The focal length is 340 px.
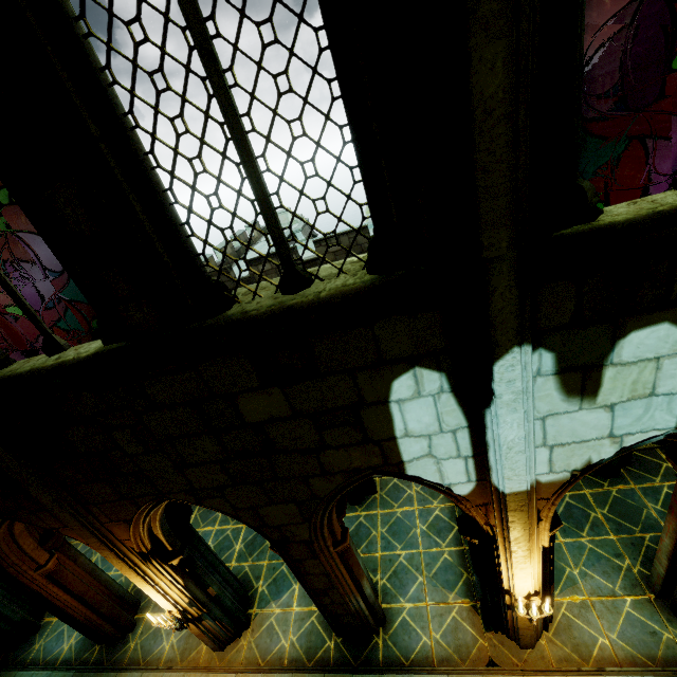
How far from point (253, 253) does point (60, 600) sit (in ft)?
80.7

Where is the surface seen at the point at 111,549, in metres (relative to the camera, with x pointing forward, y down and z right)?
(5.25, 3.27, -3.52)

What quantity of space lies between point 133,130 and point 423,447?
394 centimetres

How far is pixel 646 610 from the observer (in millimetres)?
5727

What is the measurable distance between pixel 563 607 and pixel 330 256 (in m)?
14.3

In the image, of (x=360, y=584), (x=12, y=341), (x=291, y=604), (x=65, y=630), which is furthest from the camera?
(x=65, y=630)

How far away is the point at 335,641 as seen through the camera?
663 cm

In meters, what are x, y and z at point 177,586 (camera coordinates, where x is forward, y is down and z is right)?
(6.09, 4.46, -2.90)

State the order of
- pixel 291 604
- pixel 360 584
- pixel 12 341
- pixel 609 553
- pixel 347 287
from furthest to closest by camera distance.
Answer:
pixel 291 604 > pixel 609 553 > pixel 360 584 > pixel 12 341 > pixel 347 287

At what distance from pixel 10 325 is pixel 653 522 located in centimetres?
1160

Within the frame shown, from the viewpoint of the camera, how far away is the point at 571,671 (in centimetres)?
539

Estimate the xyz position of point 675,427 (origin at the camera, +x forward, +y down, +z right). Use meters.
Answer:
(3.29, 0.87, 3.27)

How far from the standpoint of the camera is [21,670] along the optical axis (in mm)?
7895

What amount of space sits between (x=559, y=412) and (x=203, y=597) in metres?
7.01

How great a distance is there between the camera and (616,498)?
730cm

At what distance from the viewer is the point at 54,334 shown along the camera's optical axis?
369 centimetres

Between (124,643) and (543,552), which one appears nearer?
(543,552)

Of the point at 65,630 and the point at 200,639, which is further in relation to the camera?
the point at 65,630

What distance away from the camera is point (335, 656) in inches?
253

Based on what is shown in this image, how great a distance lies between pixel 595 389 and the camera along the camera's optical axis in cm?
313

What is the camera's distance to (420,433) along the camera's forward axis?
3.61 metres

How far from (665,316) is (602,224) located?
1.06 metres

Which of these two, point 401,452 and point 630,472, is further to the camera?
point 630,472
